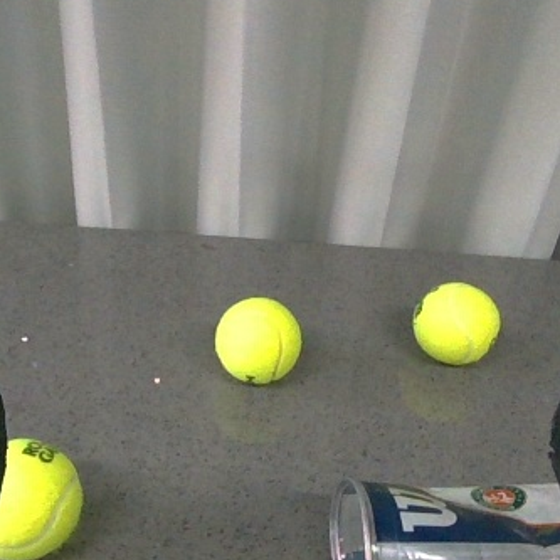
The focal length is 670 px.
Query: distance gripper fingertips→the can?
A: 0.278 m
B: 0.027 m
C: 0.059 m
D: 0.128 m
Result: A
